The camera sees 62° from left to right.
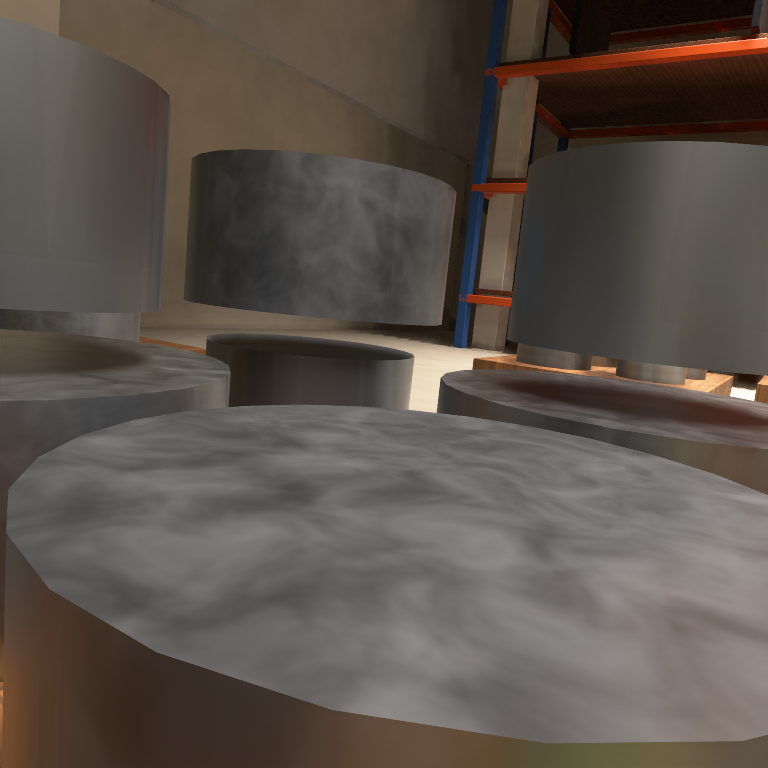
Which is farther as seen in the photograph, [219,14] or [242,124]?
[242,124]

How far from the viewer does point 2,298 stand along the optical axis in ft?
1.698

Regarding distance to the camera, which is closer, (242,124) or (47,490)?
(47,490)

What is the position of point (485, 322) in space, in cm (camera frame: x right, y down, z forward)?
(102.0, -61.8, 645.7)

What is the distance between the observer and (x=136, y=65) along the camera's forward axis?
469.0 centimetres

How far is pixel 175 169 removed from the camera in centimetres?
511.1

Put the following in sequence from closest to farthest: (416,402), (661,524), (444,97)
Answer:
(661,524) < (416,402) < (444,97)

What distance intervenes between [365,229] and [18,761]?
29.89 inches

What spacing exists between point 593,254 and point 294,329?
6011mm

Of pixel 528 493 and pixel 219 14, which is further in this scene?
pixel 219 14

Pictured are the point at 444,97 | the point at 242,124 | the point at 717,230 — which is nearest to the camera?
the point at 717,230

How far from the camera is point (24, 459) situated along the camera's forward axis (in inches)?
18.71

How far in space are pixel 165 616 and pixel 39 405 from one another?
0.341 metres

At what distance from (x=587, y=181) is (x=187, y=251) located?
2.035 ft

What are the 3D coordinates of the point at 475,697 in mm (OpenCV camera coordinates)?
(24, 84, 171)

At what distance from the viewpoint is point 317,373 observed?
954 mm

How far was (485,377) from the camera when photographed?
911 millimetres

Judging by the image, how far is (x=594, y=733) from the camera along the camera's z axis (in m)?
0.162

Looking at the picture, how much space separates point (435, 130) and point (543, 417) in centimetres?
720.6

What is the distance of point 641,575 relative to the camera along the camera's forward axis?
26.4cm

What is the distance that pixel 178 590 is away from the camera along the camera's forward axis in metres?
0.213

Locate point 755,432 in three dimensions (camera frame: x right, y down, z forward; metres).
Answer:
(0.385, 0.050, 0.666)

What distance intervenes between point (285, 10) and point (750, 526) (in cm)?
568.9
